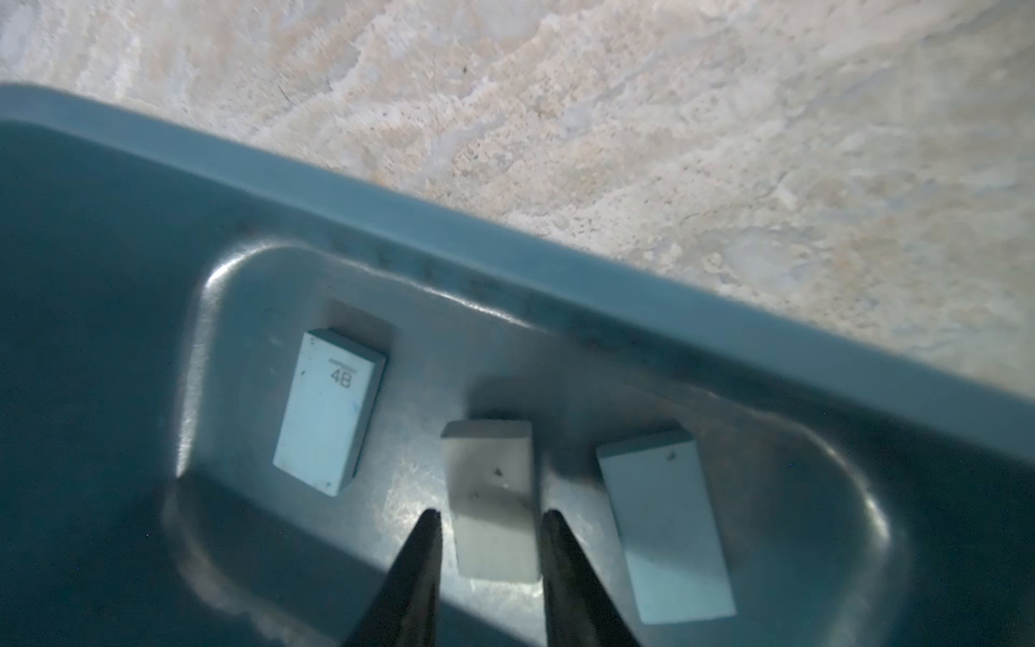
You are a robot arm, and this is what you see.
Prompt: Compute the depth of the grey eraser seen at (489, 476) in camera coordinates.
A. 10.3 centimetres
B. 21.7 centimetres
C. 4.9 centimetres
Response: A

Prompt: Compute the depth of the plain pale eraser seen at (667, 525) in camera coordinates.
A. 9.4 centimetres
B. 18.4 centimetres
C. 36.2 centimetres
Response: A

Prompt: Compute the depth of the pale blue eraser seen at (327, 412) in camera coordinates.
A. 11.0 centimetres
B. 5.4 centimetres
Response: A

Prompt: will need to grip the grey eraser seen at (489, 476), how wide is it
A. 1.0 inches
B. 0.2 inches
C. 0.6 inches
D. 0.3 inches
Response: A

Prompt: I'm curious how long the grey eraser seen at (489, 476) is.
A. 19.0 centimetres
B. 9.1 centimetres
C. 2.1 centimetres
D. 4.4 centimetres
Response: D

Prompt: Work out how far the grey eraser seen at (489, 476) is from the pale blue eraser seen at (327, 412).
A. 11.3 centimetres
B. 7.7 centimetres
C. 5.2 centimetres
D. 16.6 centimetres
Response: C

